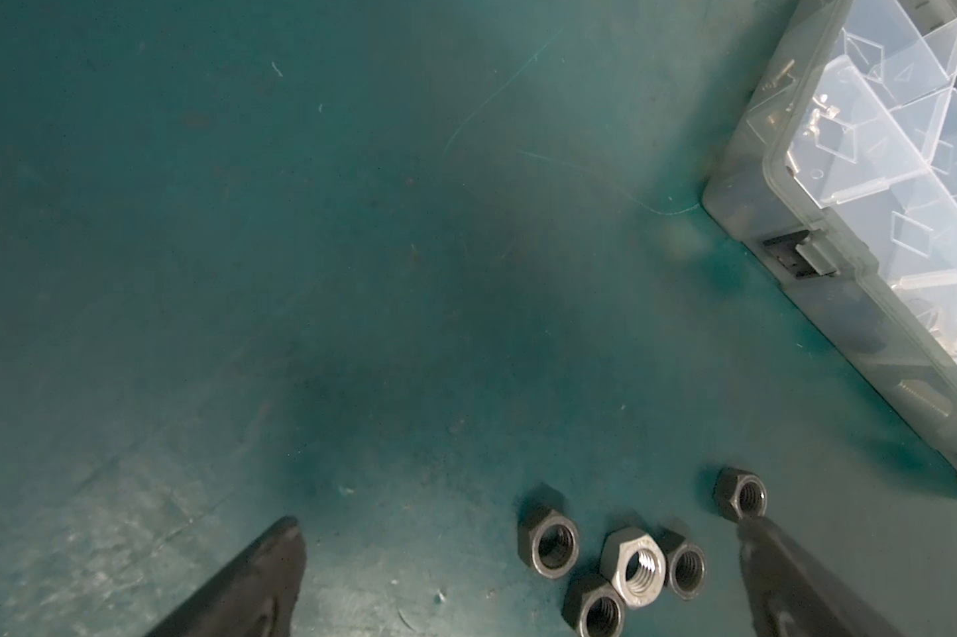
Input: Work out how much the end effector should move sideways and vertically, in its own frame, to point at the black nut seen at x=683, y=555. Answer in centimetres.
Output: right: 7.2, down: 9.1
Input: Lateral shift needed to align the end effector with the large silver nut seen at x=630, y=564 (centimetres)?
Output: right: 4.7
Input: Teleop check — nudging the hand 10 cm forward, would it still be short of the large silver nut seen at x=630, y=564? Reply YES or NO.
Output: NO.
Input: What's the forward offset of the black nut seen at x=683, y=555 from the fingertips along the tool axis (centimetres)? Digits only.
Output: 6.2
